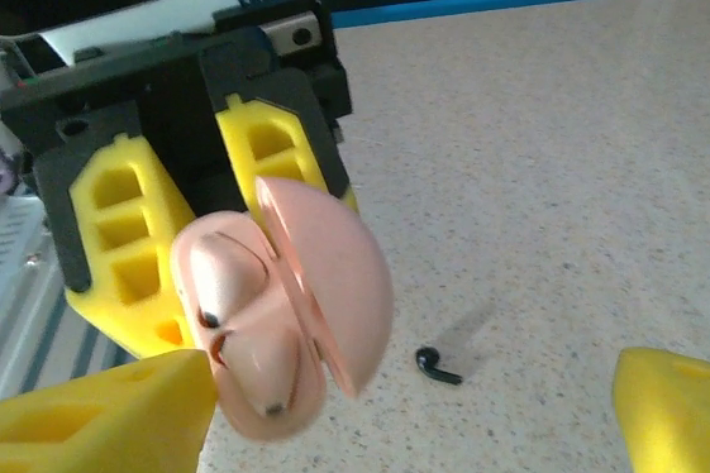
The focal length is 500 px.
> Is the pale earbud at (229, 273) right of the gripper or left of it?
left
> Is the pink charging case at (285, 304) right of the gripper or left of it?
left
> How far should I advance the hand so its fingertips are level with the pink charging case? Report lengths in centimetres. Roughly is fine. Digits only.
1
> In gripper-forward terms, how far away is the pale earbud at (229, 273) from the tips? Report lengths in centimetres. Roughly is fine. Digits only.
1
